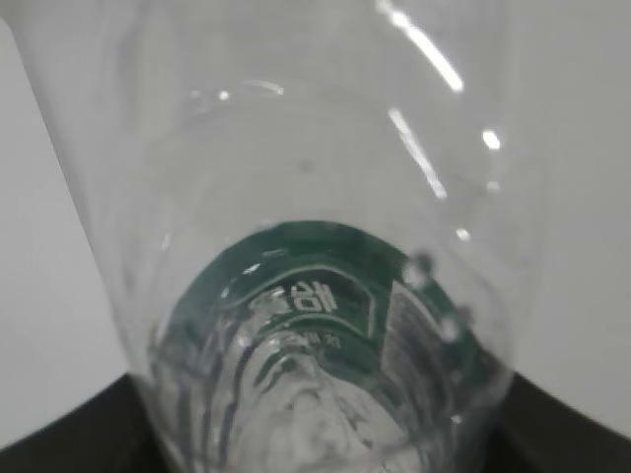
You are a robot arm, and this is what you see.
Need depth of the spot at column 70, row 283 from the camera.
Roughly 18.9 in
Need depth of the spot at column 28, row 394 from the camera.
Roughly 15.3 in
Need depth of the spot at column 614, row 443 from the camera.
Roughly 2.5 in
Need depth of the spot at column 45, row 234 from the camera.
Roughly 18.3 in
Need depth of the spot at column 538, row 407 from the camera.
Roughly 2.9 in
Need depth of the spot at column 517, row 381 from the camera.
Roughly 3.2 in
